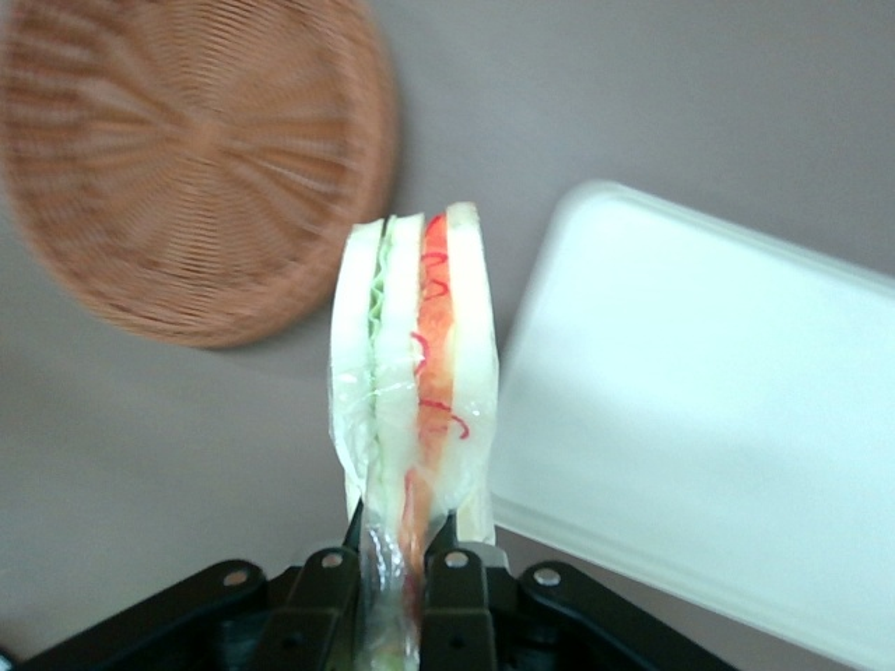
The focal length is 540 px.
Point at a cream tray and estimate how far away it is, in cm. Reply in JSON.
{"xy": [698, 420], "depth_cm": 39.4}
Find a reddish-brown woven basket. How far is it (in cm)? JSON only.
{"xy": [183, 154], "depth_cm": 40.6}
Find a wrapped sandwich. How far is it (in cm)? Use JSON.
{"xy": [418, 351], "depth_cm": 14.0}
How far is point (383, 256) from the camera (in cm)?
16.5
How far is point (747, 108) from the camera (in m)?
0.360
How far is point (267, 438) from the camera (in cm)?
44.2
